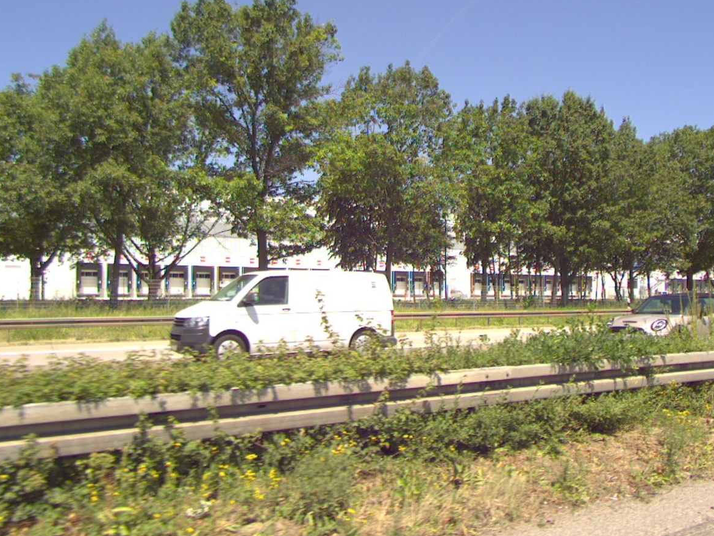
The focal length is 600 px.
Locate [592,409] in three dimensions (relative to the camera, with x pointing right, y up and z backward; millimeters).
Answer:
(2128, -1225, -5376)

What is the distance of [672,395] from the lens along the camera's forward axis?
6.10 m

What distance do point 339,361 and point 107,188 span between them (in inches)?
1270

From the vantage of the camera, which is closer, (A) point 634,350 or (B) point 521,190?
(A) point 634,350

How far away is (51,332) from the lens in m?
22.2

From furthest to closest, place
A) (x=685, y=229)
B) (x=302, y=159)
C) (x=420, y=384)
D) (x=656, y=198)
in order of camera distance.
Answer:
(x=685, y=229) > (x=656, y=198) > (x=302, y=159) > (x=420, y=384)

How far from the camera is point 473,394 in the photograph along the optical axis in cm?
472

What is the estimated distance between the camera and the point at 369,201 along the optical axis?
158 ft

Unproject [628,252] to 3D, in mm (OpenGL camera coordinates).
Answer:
(28350, 1532, -61912)

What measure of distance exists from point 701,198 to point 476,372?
63.5 metres

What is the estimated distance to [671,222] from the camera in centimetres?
5583

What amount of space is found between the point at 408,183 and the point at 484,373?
4524cm

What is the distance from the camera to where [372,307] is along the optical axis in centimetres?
1323

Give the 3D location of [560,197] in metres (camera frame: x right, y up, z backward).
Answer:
(18.86, 6.26, -55.15)

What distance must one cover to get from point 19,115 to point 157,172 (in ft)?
30.4

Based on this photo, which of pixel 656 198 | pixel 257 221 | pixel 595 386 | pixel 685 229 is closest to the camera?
pixel 595 386

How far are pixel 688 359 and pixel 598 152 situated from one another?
150 ft

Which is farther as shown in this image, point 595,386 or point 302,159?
point 302,159

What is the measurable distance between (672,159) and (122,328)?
5553 cm

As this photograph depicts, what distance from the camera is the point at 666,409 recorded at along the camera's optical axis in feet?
18.7

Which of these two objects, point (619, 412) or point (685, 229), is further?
point (685, 229)

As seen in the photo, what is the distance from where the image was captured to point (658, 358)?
19.3ft

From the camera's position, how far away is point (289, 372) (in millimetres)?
4078
